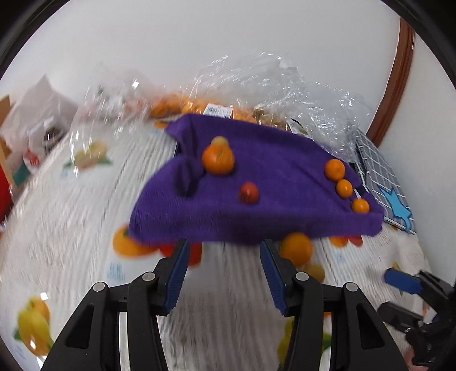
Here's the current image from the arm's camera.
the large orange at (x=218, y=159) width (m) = 0.040
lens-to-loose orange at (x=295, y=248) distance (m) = 0.148
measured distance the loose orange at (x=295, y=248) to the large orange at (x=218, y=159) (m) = 0.131
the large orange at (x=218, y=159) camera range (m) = 0.205
